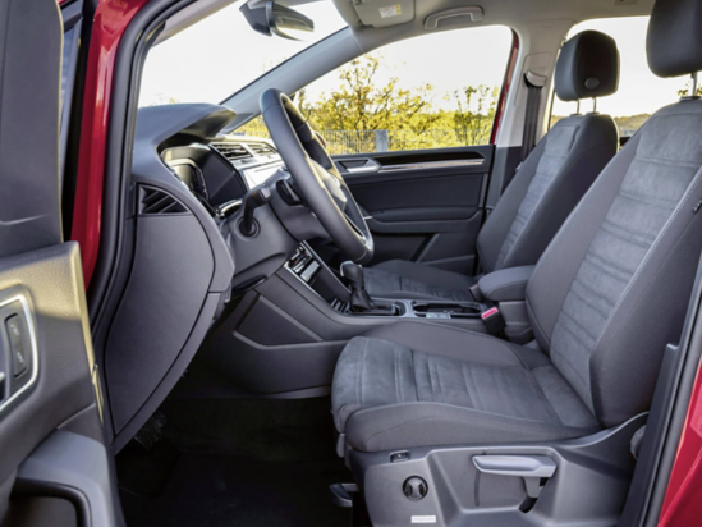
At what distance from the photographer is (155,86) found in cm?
145

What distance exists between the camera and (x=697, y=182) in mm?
1291

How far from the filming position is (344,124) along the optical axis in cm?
342

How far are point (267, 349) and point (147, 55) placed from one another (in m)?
1.09

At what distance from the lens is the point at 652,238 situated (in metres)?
1.41

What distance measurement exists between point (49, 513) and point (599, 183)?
1.55 m

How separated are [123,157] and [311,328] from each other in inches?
41.2

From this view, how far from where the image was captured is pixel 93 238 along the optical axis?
1.14 m

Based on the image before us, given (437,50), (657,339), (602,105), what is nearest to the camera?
(657,339)

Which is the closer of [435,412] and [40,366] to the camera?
[40,366]

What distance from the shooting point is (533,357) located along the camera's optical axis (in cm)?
190

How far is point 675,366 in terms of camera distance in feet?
3.51

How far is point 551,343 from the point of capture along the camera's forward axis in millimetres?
1797

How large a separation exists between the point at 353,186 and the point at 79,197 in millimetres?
2509

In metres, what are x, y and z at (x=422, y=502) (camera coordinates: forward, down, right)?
(1.38, 0.50, 0.15)

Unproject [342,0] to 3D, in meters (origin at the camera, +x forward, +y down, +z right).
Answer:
(2.70, -1.06, -0.03)

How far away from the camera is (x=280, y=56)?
9.81 ft

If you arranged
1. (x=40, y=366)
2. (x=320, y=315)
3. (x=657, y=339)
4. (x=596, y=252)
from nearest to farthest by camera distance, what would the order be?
(x=40, y=366) < (x=657, y=339) < (x=596, y=252) < (x=320, y=315)

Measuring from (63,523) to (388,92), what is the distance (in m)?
2.90

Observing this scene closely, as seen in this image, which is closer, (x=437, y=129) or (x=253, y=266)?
(x=253, y=266)

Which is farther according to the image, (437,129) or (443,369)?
(437,129)

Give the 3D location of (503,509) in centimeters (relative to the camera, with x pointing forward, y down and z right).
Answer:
(138, 53, 33)

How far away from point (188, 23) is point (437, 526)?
1133mm
